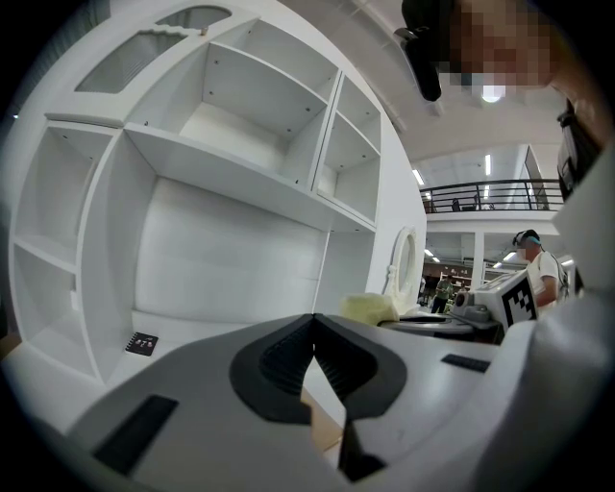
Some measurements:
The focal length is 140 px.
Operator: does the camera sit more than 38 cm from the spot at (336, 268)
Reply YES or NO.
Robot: YES.
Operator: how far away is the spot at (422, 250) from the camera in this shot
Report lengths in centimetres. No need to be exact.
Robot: That's 176 cm.
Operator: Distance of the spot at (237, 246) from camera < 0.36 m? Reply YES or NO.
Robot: NO.
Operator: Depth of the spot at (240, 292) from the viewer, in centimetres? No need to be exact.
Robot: It's 48 cm away.
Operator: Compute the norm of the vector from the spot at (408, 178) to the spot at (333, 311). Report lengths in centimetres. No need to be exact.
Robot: 174 cm or so.
